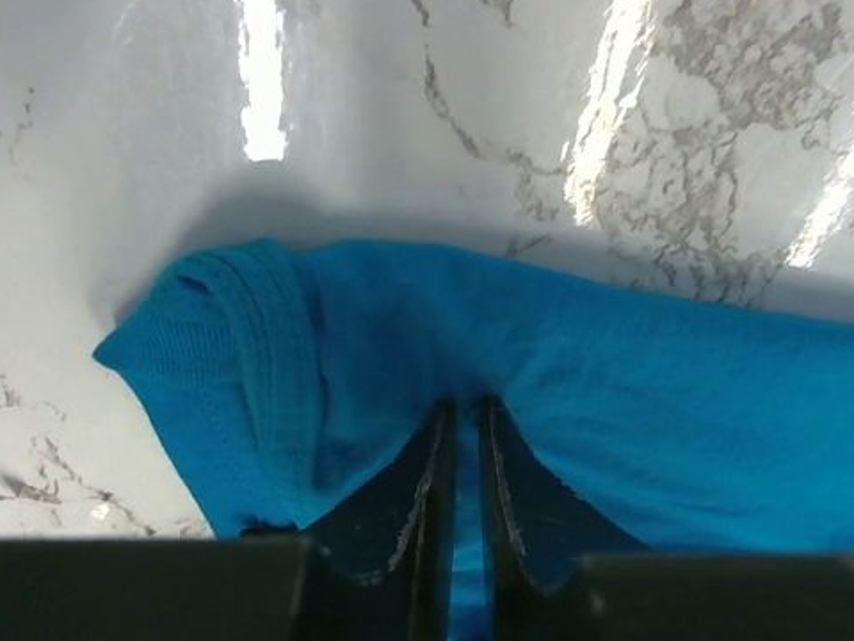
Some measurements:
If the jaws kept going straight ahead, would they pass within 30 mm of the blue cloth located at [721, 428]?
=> nope
